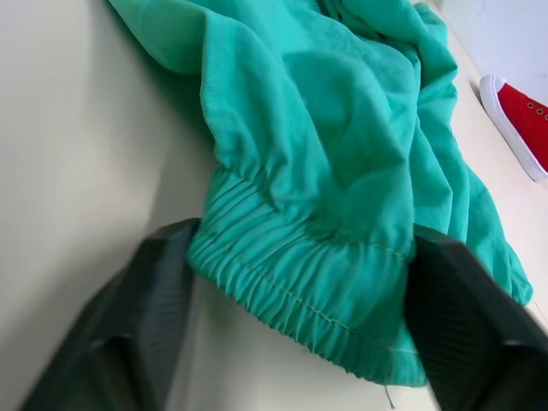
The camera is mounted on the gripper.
The distance from the camera to the point at (110, 106) comes out to 11.6cm.
Depth-wise, the point at (506, 269) exceeds the point at (232, 64) by 6.1cm.
Comparing the point at (128, 77) and the point at (390, 324), the more distant object is the point at (128, 77).
The vector from the point at (250, 390) to the point at (232, 64) has a length of 9.2cm.
